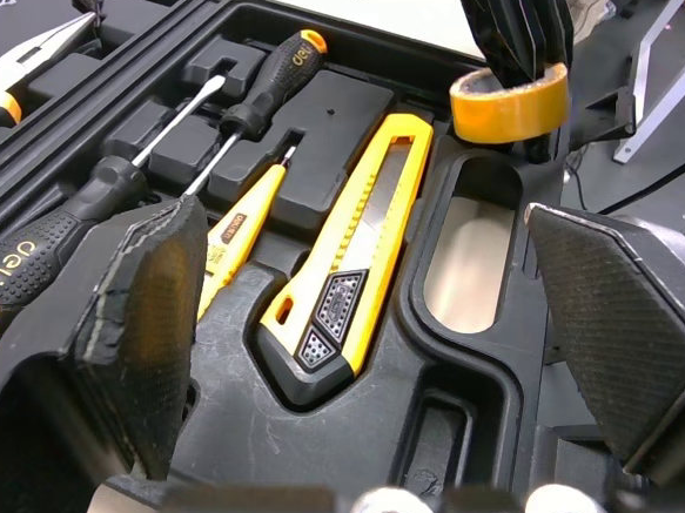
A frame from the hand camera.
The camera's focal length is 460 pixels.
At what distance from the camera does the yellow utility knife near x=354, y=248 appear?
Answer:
17.4 centimetres
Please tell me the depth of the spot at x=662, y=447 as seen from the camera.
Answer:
6.5 centimetres
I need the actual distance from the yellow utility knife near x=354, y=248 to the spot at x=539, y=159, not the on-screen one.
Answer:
9.2 centimetres
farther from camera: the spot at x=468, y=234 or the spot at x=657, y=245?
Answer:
the spot at x=468, y=234
